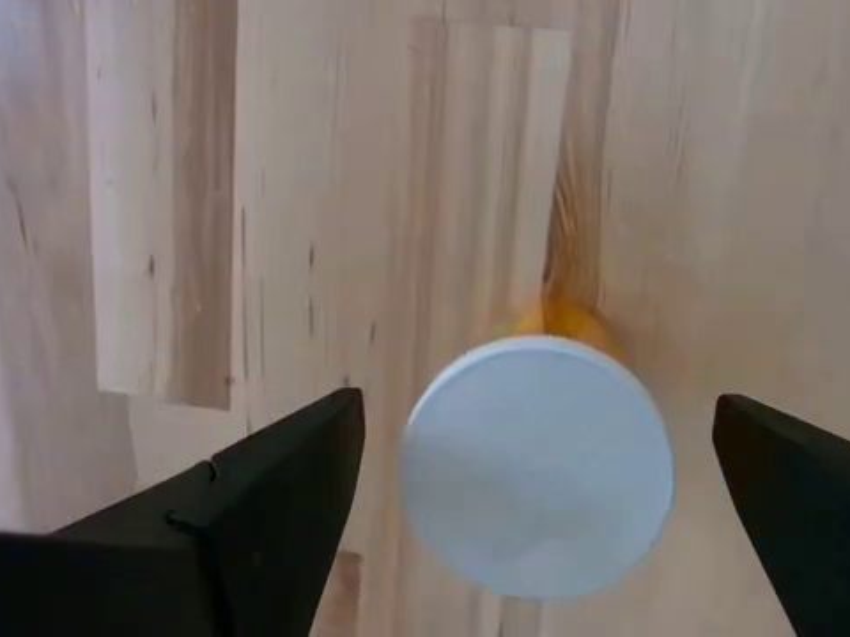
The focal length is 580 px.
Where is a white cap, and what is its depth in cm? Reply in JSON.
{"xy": [535, 464], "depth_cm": 9.3}
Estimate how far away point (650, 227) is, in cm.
14.8
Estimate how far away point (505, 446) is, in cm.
9.3
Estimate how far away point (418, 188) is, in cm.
15.3
